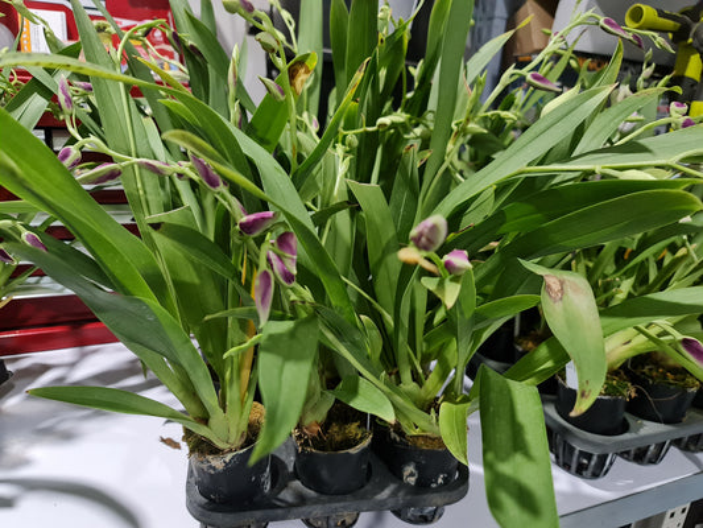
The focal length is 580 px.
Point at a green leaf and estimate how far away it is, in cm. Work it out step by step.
Location: (122, 404)
Endpoints: (27, 391), (224, 446)
Span in the image = √((224 − 27)² + (446 − 391)²) = 205 px
True span ≈ 16.8 cm
Depth = focal length × true span ÷ span in the image = 580 × 16.8 ÷ 205 = 47.5 cm
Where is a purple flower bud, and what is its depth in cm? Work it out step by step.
Location: (263, 295)
Endpoints: (260, 326), (264, 269)
Span in the image = √((264 − 260)² + (326 − 269)²) = 57 px
True span ≈ 3.5 cm
Depth = focal length × true span ÷ span in the image = 580 × 3.5 ÷ 57 = 35.6 cm
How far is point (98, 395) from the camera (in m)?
0.48
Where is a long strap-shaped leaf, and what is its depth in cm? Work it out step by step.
Location: (137, 330)
Endpoints: (8, 243), (224, 430)
Span in the image = √((224 − 8)² + (430 − 243)²) = 286 px
True span ≈ 21.1 cm
Depth = focal length × true span ÷ span in the image = 580 × 21.1 ÷ 286 = 42.8 cm
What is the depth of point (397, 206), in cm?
55.4
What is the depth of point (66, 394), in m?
0.47
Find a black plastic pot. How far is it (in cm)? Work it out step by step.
Location: (416, 470)
Endpoints: (388, 428), (443, 512)
Span in the image = √((443 − 388)² + (512 − 428)²) = 100 px
True span ≈ 9.2 cm
Depth = focal length × true span ÷ span in the image = 580 × 9.2 ÷ 100 = 53.4 cm
